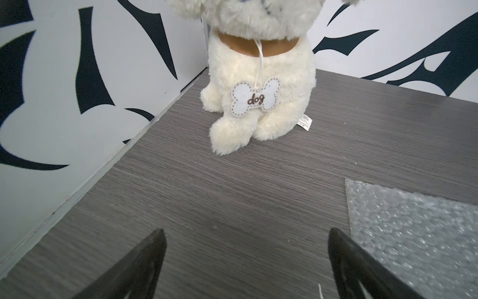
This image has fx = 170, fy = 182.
The bubble wrap near (417, 232) is on the left or the right of the end effector? Tell me briefly.
Right, judging by the image.
If the gripper moves 1in in the direction it points, is it still short of the bubble wrap near (417, 232), or not? Return a boolean.
true
